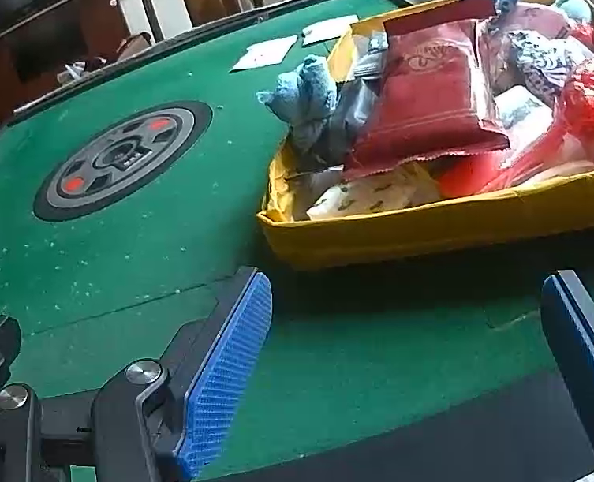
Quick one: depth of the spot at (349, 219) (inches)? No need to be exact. 9 in
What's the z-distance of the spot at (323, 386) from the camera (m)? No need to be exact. 0.22 m
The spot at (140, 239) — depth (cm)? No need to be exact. 37 cm
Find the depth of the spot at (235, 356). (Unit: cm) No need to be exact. 10 cm
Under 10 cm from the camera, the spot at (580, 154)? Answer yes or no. No
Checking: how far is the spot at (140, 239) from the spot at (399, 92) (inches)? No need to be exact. 9 in
